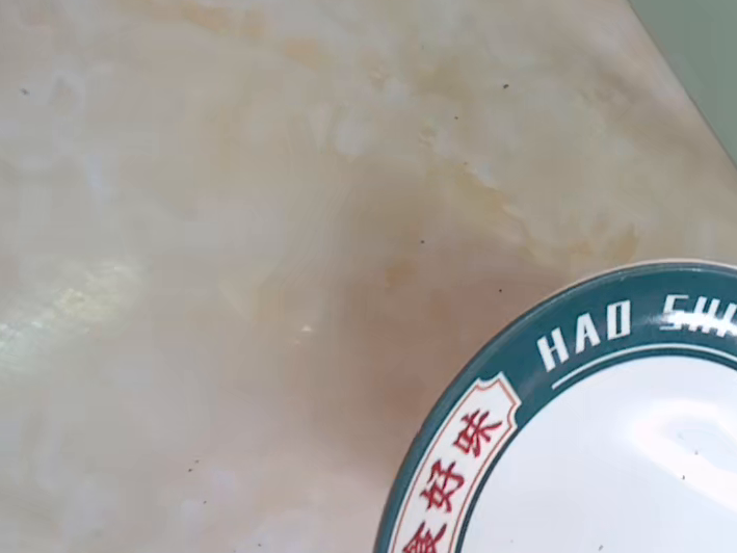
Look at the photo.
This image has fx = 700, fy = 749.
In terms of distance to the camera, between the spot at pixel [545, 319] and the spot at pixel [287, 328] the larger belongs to the spot at pixel [287, 328].
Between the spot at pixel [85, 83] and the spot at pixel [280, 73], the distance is 62 millimetres.
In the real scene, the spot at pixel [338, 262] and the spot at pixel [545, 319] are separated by 133 millimetres, point to point.
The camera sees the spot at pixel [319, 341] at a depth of 302 millimetres.
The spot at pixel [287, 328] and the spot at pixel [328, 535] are 81 millimetres apart.
